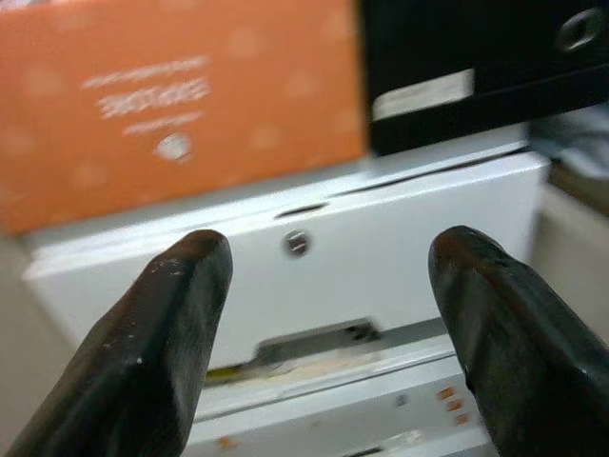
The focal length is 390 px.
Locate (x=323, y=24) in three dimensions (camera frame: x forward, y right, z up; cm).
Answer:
(26.0, 1.1, 13.8)

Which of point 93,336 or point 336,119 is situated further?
point 336,119

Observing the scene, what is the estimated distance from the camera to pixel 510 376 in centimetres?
6.5

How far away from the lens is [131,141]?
0.288 meters

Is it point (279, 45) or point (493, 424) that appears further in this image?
point (279, 45)

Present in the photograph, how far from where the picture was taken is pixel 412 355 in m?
0.476

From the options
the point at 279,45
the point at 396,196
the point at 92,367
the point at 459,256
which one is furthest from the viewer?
the point at 396,196

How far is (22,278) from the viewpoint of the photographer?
0.972ft

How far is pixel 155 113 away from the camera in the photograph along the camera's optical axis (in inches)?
10.99

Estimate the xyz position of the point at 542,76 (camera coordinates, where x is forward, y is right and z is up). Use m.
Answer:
(0.291, 0.179, 0.115)

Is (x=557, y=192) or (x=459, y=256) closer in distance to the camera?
(x=459, y=256)

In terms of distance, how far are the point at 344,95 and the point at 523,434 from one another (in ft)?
0.850

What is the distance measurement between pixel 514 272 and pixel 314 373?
46.6 cm

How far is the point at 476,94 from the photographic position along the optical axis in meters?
0.291

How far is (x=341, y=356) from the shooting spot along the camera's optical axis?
0.490 metres

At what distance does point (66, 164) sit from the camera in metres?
0.293

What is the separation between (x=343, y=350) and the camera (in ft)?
1.597

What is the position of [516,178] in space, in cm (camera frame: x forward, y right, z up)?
(32.5, 17.7, 4.2)

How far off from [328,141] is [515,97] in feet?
0.485

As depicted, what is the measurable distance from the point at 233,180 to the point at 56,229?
0.157m

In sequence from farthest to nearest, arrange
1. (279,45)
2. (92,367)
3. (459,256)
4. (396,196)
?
(396,196)
(279,45)
(459,256)
(92,367)

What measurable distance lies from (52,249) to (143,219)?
77 millimetres

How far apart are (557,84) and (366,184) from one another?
0.163 metres
